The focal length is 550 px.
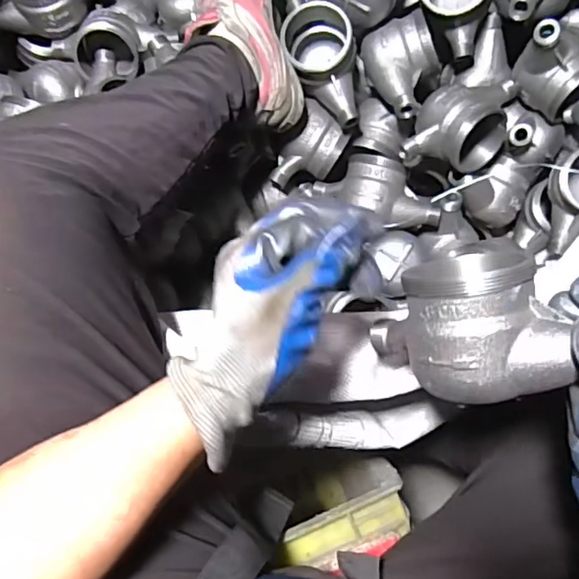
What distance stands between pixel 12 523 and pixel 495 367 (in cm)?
25.8

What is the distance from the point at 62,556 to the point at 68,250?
0.526ft

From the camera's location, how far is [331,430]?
43.2cm

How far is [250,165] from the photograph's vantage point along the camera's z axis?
69.9cm

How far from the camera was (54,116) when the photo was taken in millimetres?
369

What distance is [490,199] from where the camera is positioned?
66.9 centimetres

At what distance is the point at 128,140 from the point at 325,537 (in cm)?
36.7

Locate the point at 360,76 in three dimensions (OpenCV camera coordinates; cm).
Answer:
(9.1, -27.1, 69.9)

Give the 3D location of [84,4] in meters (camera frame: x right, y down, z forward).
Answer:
(-0.252, -0.350, 0.687)

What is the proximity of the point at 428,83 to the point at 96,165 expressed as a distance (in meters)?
0.492

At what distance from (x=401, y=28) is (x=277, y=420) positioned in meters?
0.467

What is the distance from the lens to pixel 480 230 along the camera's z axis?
0.717 m

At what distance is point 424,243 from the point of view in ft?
2.264

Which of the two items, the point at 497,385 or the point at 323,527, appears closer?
the point at 497,385

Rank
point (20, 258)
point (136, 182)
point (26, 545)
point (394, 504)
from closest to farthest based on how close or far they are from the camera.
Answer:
point (26, 545) < point (20, 258) < point (136, 182) < point (394, 504)

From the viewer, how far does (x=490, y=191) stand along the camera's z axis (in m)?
0.664

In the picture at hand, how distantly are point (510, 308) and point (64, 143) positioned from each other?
285 millimetres

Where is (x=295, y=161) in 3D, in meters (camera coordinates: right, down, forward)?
(0.007, -0.156, 0.668)

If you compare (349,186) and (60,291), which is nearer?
(60,291)

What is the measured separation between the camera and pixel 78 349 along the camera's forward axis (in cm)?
30.6

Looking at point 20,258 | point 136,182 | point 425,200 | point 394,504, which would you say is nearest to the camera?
point 20,258

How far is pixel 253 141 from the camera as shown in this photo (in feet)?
2.265

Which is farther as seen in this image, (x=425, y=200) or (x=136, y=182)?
(x=425, y=200)
